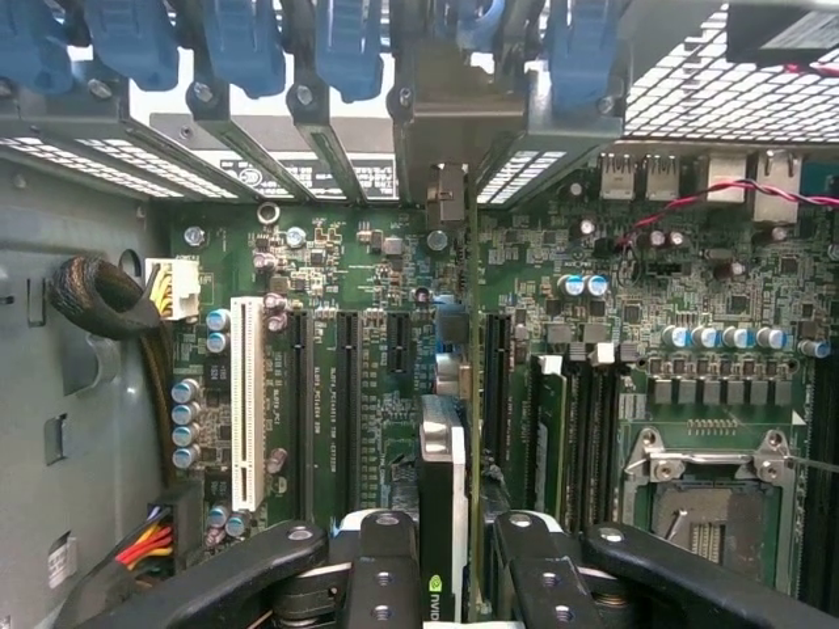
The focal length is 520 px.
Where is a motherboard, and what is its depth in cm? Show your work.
Position in the image: (648, 357)
Edges: (176, 344), (811, 388)
Span in pixels = √((811 - 176)² + (388 - 344)²) = 637 px
True span ≈ 27.2 cm
Depth = focal length · true span / span in pixels = 520 · 27.2 / 637 = 22.2 cm
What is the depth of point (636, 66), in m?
0.117
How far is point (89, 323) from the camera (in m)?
0.152
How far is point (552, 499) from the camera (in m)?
0.202
